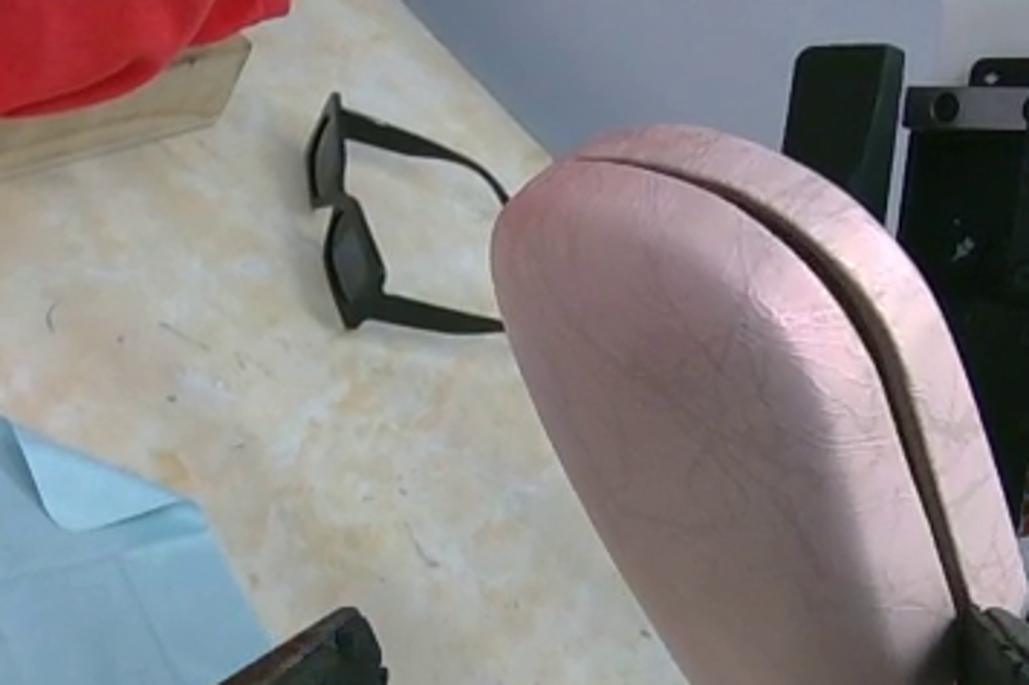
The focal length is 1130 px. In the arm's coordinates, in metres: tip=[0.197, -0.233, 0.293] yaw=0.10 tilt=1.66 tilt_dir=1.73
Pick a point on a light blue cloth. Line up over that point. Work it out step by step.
Light blue cloth: at (18, 599)
Going straight down, the gripper lands at: (666, 638)
Offset right in the picture ≈ -0.095 m
Offset up in the picture ≈ 0.162 m
Picture right, in the arm's axes = (cos(yaw), sin(yaw)) = (cos(0.10), sin(0.10)) = (0.995, 0.100)
Picture up, in the arm's axes = (-sin(yaw), cos(yaw)) = (-0.100, 0.995)
Move = offset right · picture right + offset up · picture up = -0.095 · (0.995, 0.100) + 0.162 · (-0.100, 0.995) = (-0.111, 0.152) m
New position = tip + move = (0.197, -0.233) + (-0.111, 0.152) = (0.086, -0.081) m
Distance to move = √((-0.111)² + 0.152²) = 0.188 m
Lined up before moving (within 0.02 m)? 0.188 ≥ 0.02, so no
